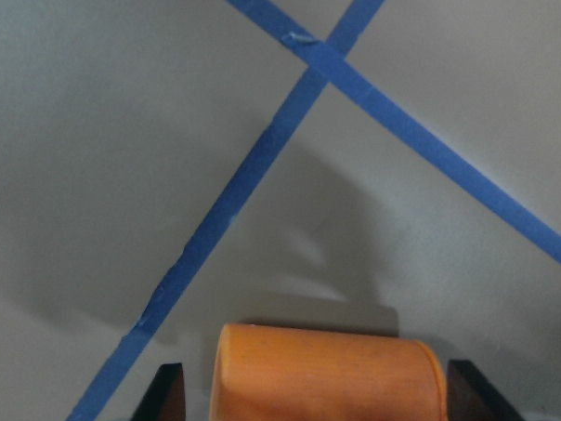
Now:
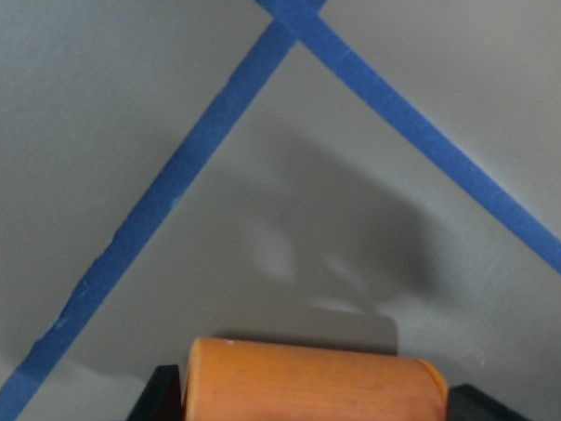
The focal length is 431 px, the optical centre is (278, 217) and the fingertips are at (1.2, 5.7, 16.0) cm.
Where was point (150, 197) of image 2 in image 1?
[212, 216]
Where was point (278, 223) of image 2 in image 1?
[317, 232]
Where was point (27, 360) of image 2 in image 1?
[117, 350]
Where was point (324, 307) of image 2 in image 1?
[347, 301]
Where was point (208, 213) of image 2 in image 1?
[259, 226]
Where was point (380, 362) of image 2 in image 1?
[379, 340]
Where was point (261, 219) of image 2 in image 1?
[303, 230]
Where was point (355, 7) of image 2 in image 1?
[375, 52]
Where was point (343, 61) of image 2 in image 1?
[367, 97]
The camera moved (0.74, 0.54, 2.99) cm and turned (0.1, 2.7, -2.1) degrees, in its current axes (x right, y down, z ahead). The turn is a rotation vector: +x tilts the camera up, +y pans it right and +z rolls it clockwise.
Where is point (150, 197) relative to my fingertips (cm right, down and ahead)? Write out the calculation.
Same point in image 1: (212, 216)
Lens distortion: small
With the camera's turn undone = (212, 216) rotated by (-0.1, -2.7, 2.1) degrees = (191, 214)
Disparity in x = 191 - 150 = 41 px
Pixels from centre = 191 - 278 = -87 px
Depth = (focal length * move right - pixels from centre * move ahead) / disparity = (431 * 0.74 - (-87) * 2.99) / 41 = (318.94 - (-260.13)) / 41 = 579.07 / 41 = 14.1 cm
Right of the camera = (x - centre x) * depth / focal length = (150 - 278) * 14.1 / 431 = -4.2 cm
Down from the camera = (y - centre y) * depth / focal length = (197 - 217) * 14.1 / 431 = -0.7 cm
Offset = (right, down, depth) - fingertips = (-4.2, -0.7, 14.1) - (1.2, 5.7, 16.0) = (-5.4, -6.4, -1.9) cm
Between the fingers? no
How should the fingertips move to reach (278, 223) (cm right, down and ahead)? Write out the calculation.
Same point in image 1: (317, 232)
Lens distortion: small
With the camera's turn undone = (317, 232) rotated by (-0.1, -2.7, 2.1) degrees = (296, 234)
Disparity in x = 296 - 278 = 18 px
Pixels from centre = 296 - 278 = 18 px
Depth = (focal length * move right - pixels from centre * move ahead) / disparity = (431 * 0.74 - 18 * 2.99) / 18 = (318.94 - 53.82) / 18 = 265.12 / 18 = 14.7 cm
Right of the camera = (x - centre x) * depth / focal length = (278 - 278) * 14.7 / 431 = 0.0 cm
Down from the camera = (y - centre y) * depth / focal length = (223 - 217) * 14.7 / 431 = 0.2 cm
Offset = (right, down, depth) - fingertips = (0.0, 0.2, 14.7) - (1.2, 5.7, 16.0) = (-1.2, -5.5, -1.3) cm
Between the fingers? no
